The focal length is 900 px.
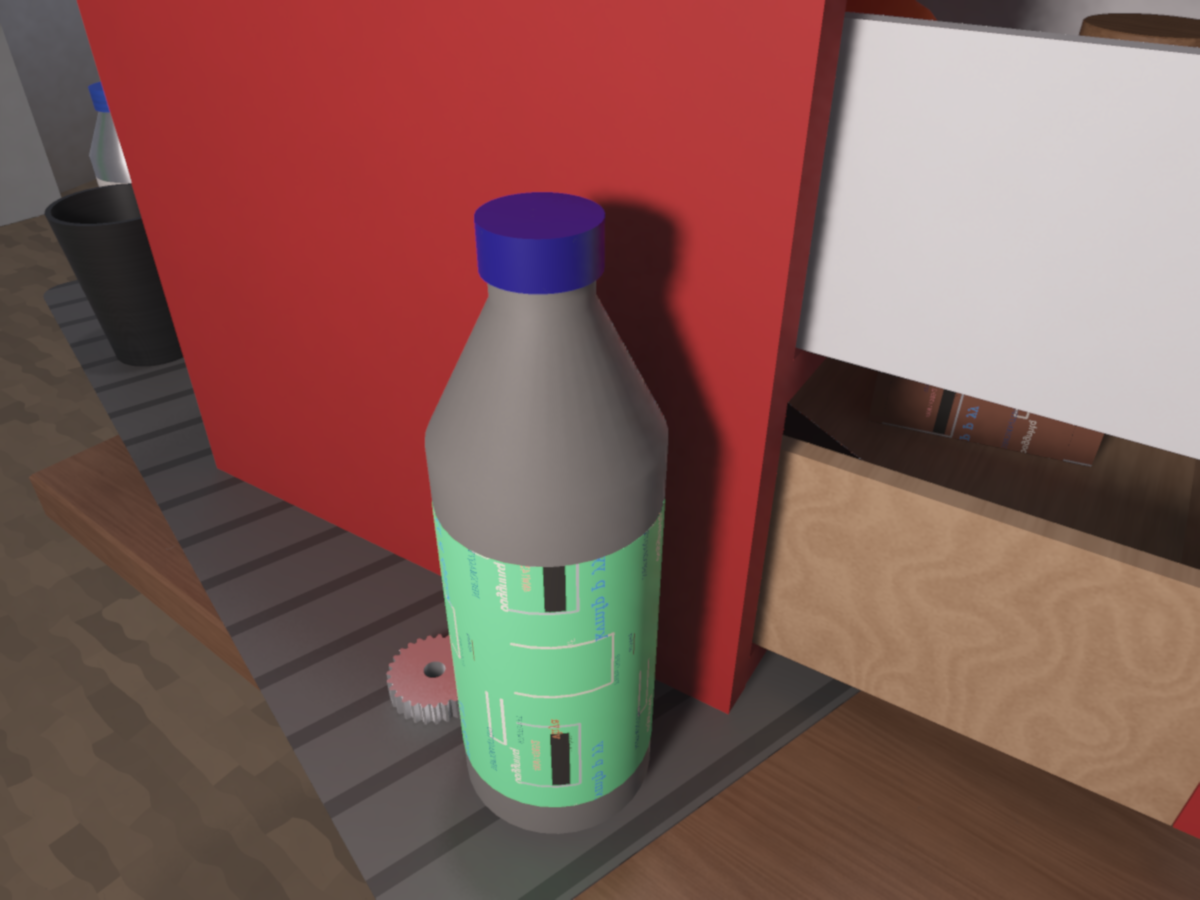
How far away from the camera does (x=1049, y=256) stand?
0.217 m

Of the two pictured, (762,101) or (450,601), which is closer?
(762,101)

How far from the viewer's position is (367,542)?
16.12 inches

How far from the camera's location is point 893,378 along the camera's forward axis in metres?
0.442

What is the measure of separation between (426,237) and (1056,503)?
0.302 m

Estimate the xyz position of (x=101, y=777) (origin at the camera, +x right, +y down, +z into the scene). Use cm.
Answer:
(-75.6, 49.7, 135.7)

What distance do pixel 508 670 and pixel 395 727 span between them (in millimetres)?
99

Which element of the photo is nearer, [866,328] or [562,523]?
[562,523]

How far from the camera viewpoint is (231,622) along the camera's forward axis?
0.368 m

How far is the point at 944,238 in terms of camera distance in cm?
22.9

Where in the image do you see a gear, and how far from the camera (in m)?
(424,681), 0.332 m

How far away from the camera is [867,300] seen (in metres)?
0.248

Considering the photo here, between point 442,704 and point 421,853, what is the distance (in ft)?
0.172

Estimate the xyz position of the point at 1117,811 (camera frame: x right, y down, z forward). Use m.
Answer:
(0.174, 0.122, 0.301)

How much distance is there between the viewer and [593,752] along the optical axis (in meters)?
0.272

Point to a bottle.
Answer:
(549, 525)

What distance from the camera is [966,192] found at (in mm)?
220

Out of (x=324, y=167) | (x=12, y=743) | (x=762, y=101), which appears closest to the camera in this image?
(x=762, y=101)

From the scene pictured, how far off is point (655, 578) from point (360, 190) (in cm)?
16.3
